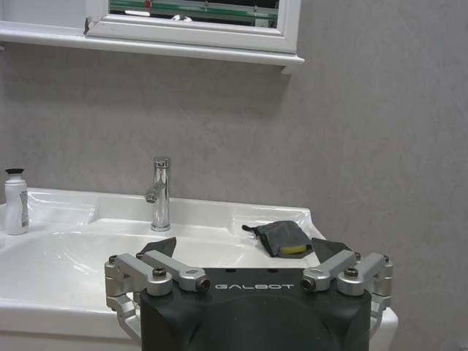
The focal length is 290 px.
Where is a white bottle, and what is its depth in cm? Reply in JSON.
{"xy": [17, 219], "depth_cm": 63.0}
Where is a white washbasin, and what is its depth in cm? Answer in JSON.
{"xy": [39, 274], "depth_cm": 59.0}
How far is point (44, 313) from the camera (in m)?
0.350
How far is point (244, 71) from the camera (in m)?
0.763
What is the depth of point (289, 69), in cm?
72.3
